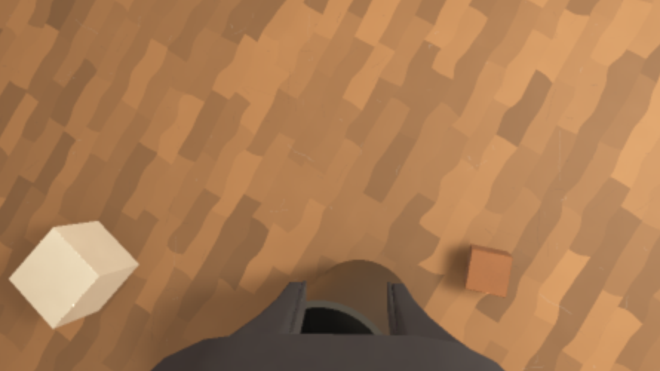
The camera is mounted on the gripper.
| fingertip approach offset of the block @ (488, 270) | 7.0 in |
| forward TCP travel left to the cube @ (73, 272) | 7.7 in |
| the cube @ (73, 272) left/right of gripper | left |
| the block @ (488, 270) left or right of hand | right |
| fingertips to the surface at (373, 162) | 8.9 in |
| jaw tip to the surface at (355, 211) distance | 8.9 in |
